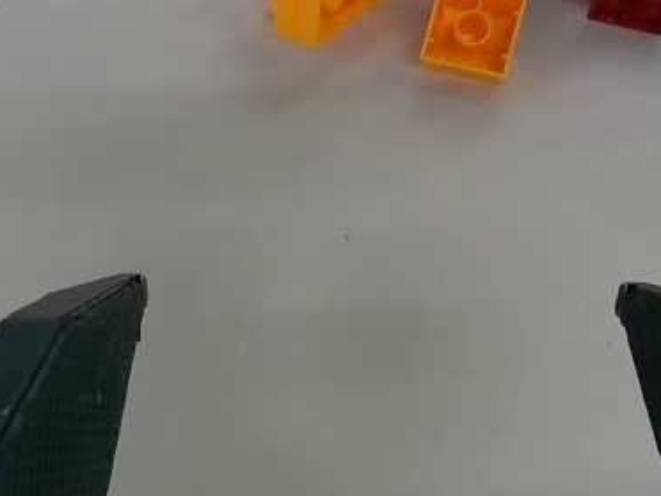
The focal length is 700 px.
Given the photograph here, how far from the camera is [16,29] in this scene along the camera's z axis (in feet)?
0.806

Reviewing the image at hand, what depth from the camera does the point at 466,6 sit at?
229 mm

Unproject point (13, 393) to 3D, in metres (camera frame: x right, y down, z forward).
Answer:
(-0.029, 0.014, 0.065)

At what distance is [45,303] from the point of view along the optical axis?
84 mm

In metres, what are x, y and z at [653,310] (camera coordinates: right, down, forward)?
(0.044, 0.008, 0.094)

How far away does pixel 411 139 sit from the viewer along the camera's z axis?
21.8cm

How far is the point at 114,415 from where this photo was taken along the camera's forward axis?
0.089 metres

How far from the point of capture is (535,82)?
0.800ft

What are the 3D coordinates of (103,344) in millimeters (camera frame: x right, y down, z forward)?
(-28, 12, 86)

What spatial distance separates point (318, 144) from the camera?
213mm

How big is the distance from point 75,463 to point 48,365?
0.041 ft

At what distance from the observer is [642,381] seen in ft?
0.314

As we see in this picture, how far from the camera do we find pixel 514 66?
24.9cm
